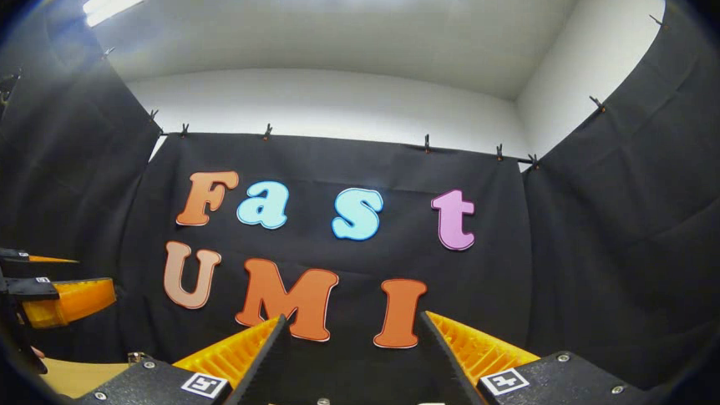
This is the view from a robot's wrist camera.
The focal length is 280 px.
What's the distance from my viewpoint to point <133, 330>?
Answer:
0.617 m
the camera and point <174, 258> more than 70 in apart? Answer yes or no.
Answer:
no
